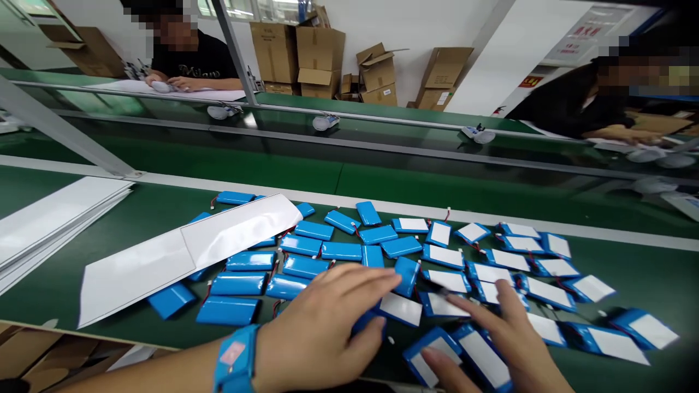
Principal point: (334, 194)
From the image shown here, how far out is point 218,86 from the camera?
928 millimetres

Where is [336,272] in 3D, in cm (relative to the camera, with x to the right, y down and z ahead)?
(0.2, 12.5, 20.4)

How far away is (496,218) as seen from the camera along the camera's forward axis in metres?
0.372

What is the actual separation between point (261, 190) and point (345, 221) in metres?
0.206

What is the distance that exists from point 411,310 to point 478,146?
0.876 metres

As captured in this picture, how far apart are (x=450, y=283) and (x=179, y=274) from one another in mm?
395

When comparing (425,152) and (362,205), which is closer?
(362,205)

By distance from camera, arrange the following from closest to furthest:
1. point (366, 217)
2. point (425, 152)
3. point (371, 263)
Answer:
point (371, 263), point (366, 217), point (425, 152)

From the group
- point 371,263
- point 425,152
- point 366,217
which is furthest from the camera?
point 425,152

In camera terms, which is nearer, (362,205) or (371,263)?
(371,263)

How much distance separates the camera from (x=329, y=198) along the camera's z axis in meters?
0.376

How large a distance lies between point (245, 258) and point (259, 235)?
0.049 m

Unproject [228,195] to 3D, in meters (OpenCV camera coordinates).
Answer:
(-0.227, 0.003, 0.359)

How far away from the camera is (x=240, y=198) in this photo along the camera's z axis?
359 millimetres

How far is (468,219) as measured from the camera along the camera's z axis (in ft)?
1.197

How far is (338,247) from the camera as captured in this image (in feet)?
0.964

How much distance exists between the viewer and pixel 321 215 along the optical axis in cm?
35.4

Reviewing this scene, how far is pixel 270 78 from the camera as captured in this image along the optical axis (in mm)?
1826

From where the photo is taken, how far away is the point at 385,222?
34.7 centimetres

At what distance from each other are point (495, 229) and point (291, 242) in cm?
43.3

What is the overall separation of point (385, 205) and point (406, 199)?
0.842 feet

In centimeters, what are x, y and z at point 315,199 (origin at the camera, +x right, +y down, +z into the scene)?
(-4.2, 1.5, 36.7)
